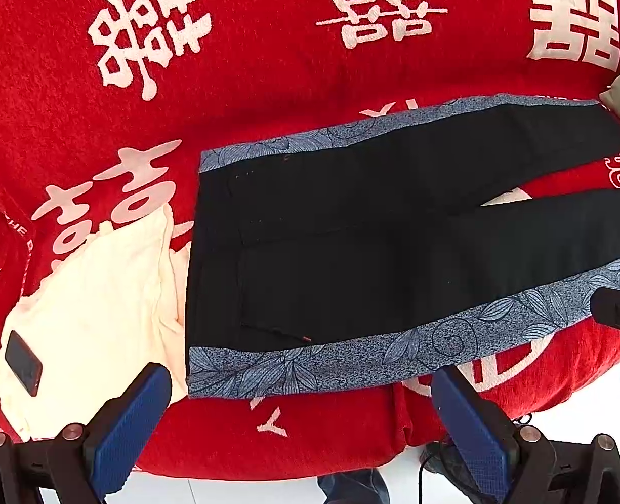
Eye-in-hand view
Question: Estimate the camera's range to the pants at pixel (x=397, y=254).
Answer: 34.9 centimeters

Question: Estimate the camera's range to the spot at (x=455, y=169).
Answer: 38.7 centimeters

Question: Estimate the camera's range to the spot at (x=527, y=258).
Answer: 31.6 centimeters

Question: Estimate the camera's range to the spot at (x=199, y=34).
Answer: 34.5 centimeters

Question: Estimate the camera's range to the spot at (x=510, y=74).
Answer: 42.3 centimeters

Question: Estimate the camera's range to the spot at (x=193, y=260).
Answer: 38.4 centimeters

